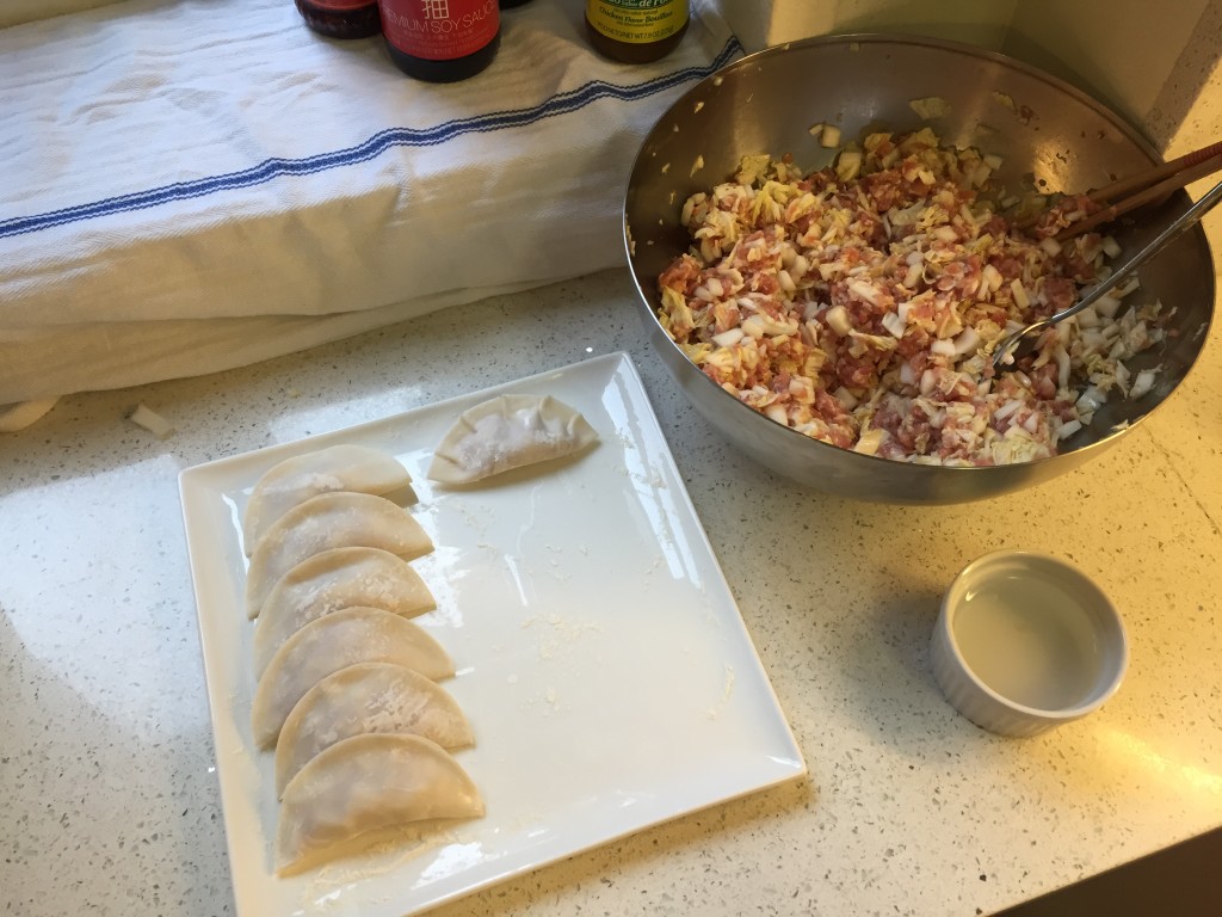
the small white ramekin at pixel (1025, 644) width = 9.0cm
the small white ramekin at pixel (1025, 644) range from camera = 63.2cm
